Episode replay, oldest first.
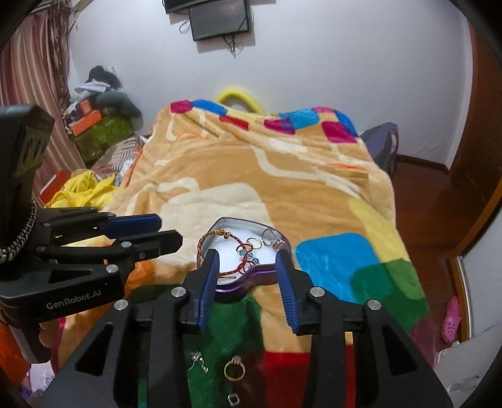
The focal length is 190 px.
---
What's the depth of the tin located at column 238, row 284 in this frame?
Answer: 17.3 centimetres
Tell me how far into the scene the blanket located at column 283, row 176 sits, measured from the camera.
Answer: 32.6 centimetres
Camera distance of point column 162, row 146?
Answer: 56.7 centimetres
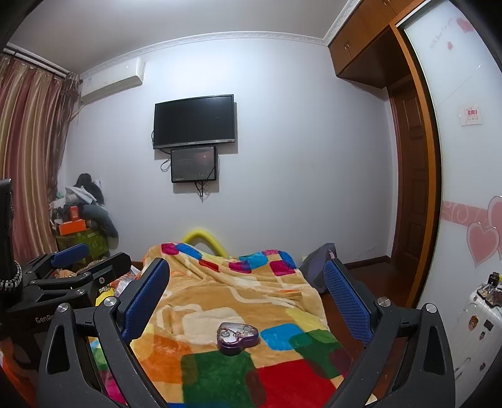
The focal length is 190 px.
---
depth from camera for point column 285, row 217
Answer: 170.7 centimetres
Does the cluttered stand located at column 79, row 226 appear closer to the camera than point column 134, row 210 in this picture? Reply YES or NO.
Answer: YES
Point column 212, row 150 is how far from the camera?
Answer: 153.5 centimetres
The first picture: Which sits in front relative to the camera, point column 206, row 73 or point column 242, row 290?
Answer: Point column 242, row 290
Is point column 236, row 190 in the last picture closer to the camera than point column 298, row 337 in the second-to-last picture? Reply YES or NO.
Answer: NO
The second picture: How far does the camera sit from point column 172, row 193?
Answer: 165.6 centimetres
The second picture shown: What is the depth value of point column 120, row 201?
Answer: 164.7 centimetres
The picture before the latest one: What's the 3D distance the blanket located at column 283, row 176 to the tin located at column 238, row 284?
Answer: 21.0 centimetres
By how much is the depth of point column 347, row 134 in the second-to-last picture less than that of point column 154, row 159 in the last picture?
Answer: 105.9 centimetres
